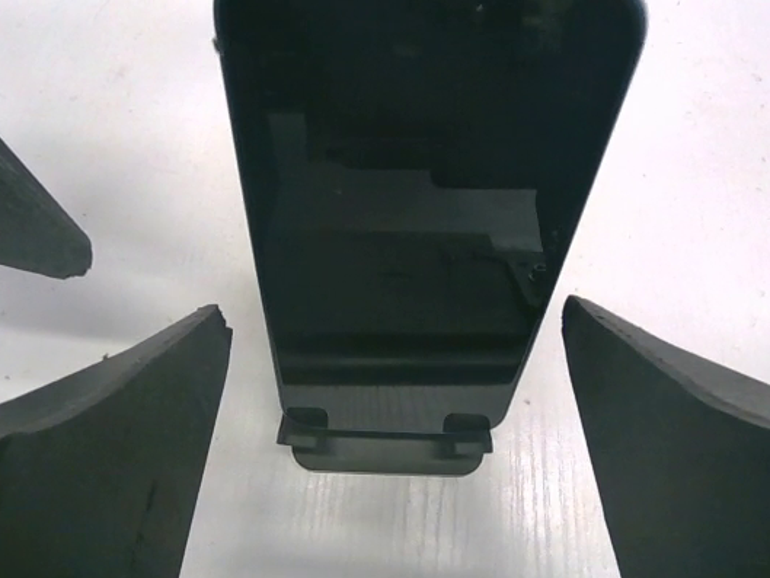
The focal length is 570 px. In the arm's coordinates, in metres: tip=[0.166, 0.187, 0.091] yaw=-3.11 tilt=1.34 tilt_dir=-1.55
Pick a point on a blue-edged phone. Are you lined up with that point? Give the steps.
Blue-edged phone: at (422, 184)
Where the gripper would land if it went straight down: (396, 316)
Offset right in the image ≈ 0.004 m
Offset up in the image ≈ 0.012 m
Image right, in the arm's axes = (cos(yaw), sin(yaw)) = (cos(-3.11), sin(-3.11)) = (-1.000, -0.032)
Image up, in the arm's axes = (-sin(yaw), cos(yaw)) = (0.032, -1.000)
Move = offset right × image right + offset up × image up = 0.004 × (-1.000, -0.032) + 0.012 × (0.032, -1.000) = (-0.004, -0.012) m
New position = tip + move = (0.166, 0.187) + (-0.004, -0.012) = (0.162, 0.175) m
Length of the move = √((-0.004)² + (-0.012)²) = 0.013 m
Lined up (within 0.02 m)? 0.013 < 0.02, so yes
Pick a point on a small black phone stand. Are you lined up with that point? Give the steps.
Small black phone stand: at (386, 441)
Where the gripper would land if it went straight down: (396, 316)
Offset right in the image ≈ -0.003 m
Offset up in the image ≈ -0.024 m
Image right, in the arm's axes = (cos(yaw), sin(yaw)) = (cos(-3.11), sin(-3.11)) = (-1.000, -0.032)
Image up, in the arm's axes = (-sin(yaw), cos(yaw)) = (0.032, -1.000)
Move = offset right × image right + offset up × image up = -0.003 × (-1.000, -0.032) + (-0.024) × (0.032, -1.000) = (0.002, 0.024) m
New position = tip + move = (0.166, 0.187) + (0.002, 0.024) = (0.168, 0.211) m
Length of the move = √(0.002² + 0.024²) = 0.024 m
Lined up (within 0.02 m)? 0.024 ≥ 0.02, so no
